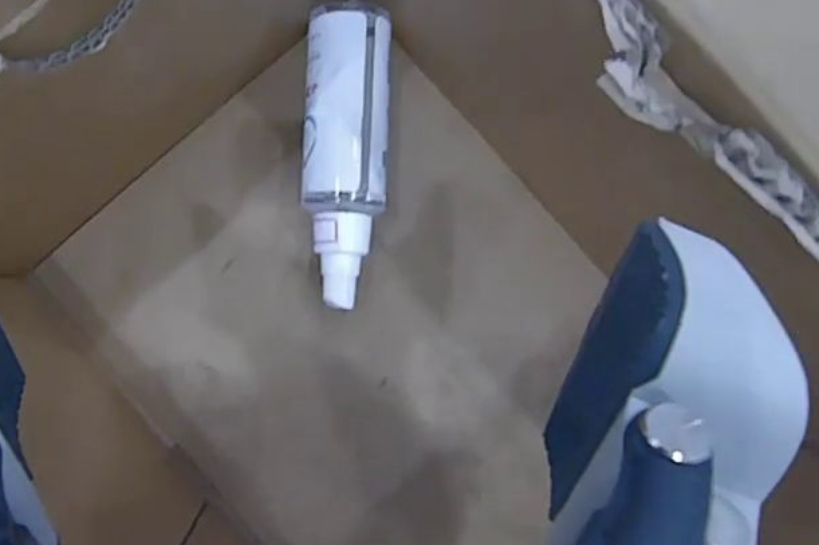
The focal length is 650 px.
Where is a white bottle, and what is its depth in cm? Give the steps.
Position in the image: (345, 141)
Edges: (341, 308), (349, 2)
Size in the image = sqrt((349 - 341)^2 + (308 - 2)^2) = 306 px
True size ≈ 13.5 cm
Depth = focal length * true size / size in the image = 650 * 13.5 / 306 = 28.7 cm
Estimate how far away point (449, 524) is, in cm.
30.6
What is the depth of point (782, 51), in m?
0.169
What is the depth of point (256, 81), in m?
0.334
